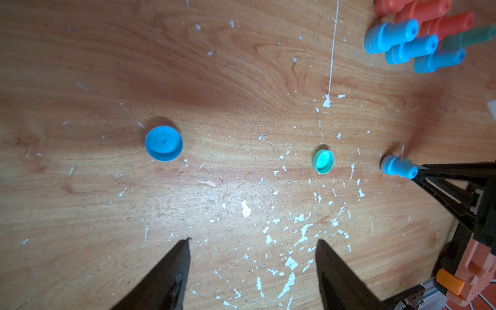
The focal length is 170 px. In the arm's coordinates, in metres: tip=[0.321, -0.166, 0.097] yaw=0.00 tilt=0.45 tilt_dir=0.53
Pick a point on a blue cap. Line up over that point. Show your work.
Blue cap: pixel (164, 139)
Going straight down, the gripper lands at: (218, 186)
Error right in the picture ≈ -0.041 m
Error up in the picture ≈ 0.047 m
Picture right, in the arm's axes = (cos(yaw), sin(yaw)) = (cos(0.00), sin(0.00)) = (1.000, 0.000)
Picture up, in the arm's axes = (-sin(yaw), cos(yaw)) = (0.000, 1.000)
Move = error right · picture right + error up · picture up = -0.041 · (1.000, 0.000) + 0.047 · (0.000, 1.000) = (-0.041, 0.047) m
Goal = tip + move = (0.321, -0.166) + (-0.041, 0.047) = (0.280, -0.119) m
Distance to move = √((-0.041)² + 0.047²) = 0.062 m
Lined up before moving (within 0.02 m)? 0.062 ≥ 0.02, so no
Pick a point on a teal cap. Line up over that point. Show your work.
Teal cap: pixel (323, 162)
Going straight down, the gripper lands at: (218, 186)
Error right in the picture ≈ 0.125 m
Error up in the picture ≈ 0.009 m
Picture right, in the arm's axes = (cos(yaw), sin(yaw)) = (cos(0.00), sin(0.00)) = (1.000, 0.000)
Picture up, in the arm's axes = (-sin(yaw), cos(yaw)) = (0.000, 1.000)
Move = error right · picture right + error up · picture up = 0.125 · (1.000, 0.000) + 0.009 · (0.000, 1.000) = (0.125, 0.009) m
Goal = tip + move = (0.321, -0.166) + (0.125, 0.009) = (0.446, -0.157) m
Distance to move = √(0.125² + 0.009²) = 0.125 m
Lined up before moving (within 0.02 m)? 0.125 ≥ 0.02, so no
